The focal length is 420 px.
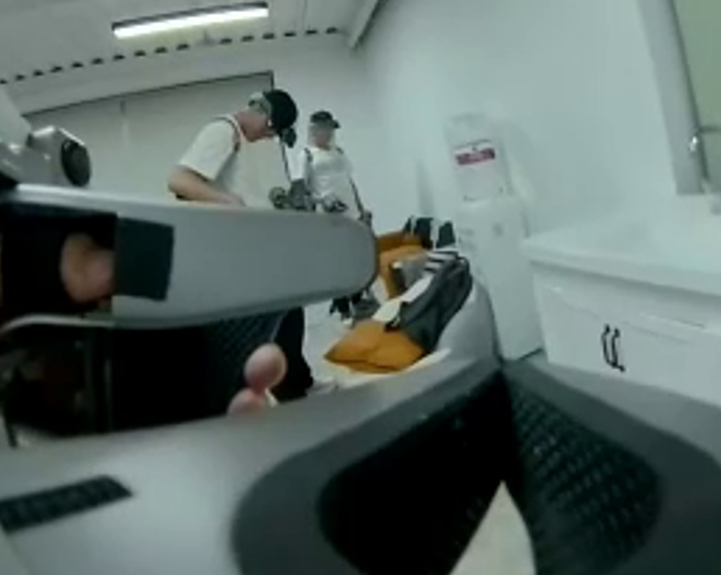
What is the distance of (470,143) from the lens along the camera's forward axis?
2.016m

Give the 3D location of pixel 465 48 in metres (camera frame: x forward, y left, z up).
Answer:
(2.131, -0.538, 1.368)

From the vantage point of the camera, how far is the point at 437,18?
235.7 cm

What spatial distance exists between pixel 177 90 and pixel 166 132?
1.505 ft

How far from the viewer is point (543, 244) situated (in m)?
1.128

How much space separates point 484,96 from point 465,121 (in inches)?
9.03

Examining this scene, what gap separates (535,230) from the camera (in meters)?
2.012

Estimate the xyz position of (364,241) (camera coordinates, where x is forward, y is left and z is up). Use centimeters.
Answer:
(13.6, -0.1, 1.4)

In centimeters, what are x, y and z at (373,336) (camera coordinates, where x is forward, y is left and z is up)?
(223.0, -6.0, -24.4)

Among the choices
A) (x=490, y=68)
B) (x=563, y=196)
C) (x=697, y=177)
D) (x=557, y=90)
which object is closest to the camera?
(x=697, y=177)

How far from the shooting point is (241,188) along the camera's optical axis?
2023mm

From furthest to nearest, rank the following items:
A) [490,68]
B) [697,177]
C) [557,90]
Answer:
[490,68] > [557,90] > [697,177]

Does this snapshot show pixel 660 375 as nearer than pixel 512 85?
Yes

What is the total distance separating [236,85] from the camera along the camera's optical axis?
14.580 feet

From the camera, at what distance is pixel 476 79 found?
6.916ft

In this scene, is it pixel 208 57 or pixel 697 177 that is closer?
pixel 697 177

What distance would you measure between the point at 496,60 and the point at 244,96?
3.409 metres

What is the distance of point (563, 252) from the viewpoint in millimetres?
1011

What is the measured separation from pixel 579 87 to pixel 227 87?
4.118 metres

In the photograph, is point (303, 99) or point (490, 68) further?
point (303, 99)

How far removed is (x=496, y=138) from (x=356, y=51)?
324.5 centimetres

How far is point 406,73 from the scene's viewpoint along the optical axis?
3.231 m

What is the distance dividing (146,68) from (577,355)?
16.476ft
